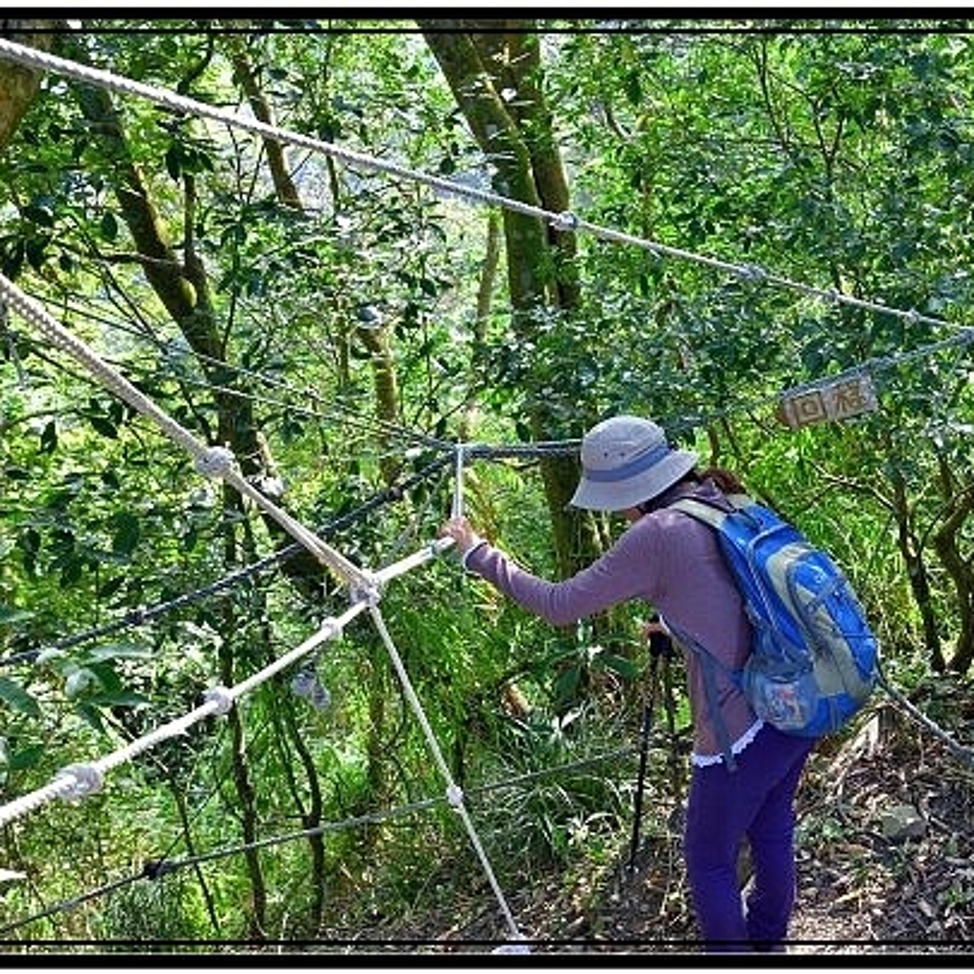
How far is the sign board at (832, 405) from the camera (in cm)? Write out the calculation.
Edges: (778, 416), (874, 390)
Physical size ~ 15.9 cm
Size in the image = sqrt((874 - 778)**2 + (416 - 390)**2) = 99 px
Focal length ~ 1450 px
Depth = focal length * physical size / size in the image = 1450 * 15.9 / 99 = 232.9 cm
